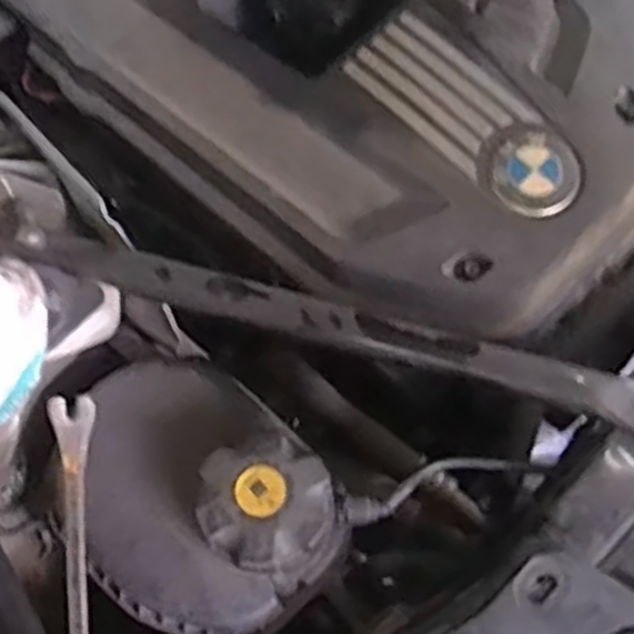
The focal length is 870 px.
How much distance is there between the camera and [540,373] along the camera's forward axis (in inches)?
21.66

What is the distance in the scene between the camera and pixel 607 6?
2.259 ft

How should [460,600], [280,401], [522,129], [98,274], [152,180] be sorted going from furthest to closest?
[152,180] → [280,401] → [522,129] → [98,274] → [460,600]

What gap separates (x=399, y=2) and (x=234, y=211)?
0.206m

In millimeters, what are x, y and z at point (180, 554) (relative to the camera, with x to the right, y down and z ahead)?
(-84, 145, 523)

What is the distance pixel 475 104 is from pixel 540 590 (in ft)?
1.134

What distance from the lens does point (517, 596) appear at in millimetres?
505

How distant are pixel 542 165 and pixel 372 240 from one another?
0.132 meters

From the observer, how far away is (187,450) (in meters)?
0.552

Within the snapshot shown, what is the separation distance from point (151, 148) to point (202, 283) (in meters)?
0.179

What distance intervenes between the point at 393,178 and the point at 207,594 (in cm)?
31.7

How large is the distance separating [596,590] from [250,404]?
0.247 m

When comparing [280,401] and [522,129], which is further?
[280,401]

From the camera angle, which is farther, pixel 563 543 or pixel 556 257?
pixel 556 257

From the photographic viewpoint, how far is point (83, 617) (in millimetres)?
406

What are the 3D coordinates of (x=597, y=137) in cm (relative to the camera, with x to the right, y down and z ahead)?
(20.5, -13.1, 64.4)

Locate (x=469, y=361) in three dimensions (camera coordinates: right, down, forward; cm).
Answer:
(9.6, 2.8, 54.9)

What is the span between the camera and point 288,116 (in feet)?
2.147

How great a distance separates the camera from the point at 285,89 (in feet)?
2.165

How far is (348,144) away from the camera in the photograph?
2.105 ft

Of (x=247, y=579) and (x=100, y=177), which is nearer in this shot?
(x=247, y=579)

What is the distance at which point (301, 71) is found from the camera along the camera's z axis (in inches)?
26.13

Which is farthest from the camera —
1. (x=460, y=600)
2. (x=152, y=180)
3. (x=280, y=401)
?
(x=152, y=180)
